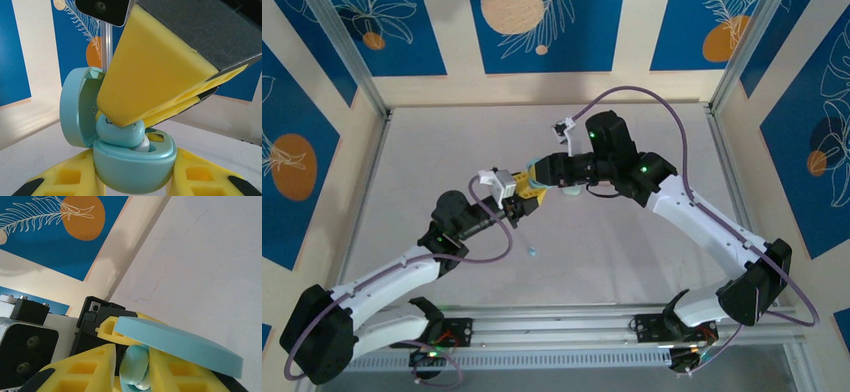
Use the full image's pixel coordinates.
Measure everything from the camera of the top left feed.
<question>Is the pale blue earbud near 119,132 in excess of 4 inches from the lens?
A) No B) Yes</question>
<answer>A</answer>
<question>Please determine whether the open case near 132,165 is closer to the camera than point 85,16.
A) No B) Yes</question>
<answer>B</answer>
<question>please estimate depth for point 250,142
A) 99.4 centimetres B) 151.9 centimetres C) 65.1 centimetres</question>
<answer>C</answer>
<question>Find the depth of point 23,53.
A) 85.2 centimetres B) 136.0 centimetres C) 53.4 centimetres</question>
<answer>C</answer>
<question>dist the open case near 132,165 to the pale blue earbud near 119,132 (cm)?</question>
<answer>1.4 centimetres</answer>
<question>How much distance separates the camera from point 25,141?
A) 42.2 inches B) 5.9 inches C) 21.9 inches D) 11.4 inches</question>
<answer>C</answer>
